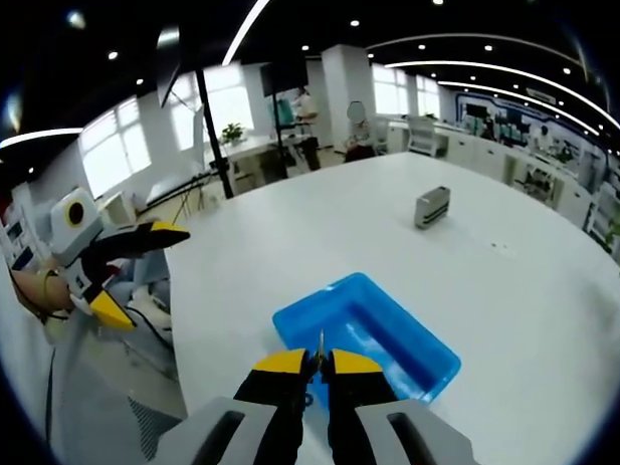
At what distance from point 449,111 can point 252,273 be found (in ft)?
23.90

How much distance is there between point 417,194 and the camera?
549mm

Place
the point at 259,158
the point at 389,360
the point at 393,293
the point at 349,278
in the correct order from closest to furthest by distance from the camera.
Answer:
the point at 389,360 < the point at 349,278 < the point at 393,293 < the point at 259,158

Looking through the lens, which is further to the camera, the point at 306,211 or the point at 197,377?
the point at 306,211

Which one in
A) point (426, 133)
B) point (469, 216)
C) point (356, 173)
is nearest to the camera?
point (469, 216)

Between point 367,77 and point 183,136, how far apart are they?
3.69m

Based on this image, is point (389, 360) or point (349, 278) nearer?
point (389, 360)

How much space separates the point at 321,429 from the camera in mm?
139

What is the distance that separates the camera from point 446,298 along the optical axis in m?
0.25

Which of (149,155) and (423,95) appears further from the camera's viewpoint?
(423,95)

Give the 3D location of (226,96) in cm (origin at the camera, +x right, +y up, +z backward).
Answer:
(-162.7, 267.8, -330.7)

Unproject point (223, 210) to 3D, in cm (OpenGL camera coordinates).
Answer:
(-26.8, 7.2, -62.1)

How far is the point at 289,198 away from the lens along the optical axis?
61.4 centimetres

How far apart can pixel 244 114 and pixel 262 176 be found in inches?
74.14

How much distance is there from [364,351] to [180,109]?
4507mm

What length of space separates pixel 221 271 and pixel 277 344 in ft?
0.64

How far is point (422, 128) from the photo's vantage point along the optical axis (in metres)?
2.30

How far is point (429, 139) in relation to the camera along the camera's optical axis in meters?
2.27

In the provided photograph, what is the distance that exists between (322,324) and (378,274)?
124mm

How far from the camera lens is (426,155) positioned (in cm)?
238.7

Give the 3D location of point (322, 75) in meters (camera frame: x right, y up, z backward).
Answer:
(0.235, 3.502, -3.780)

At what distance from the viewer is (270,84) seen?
1.52 m

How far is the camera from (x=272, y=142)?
2029 millimetres
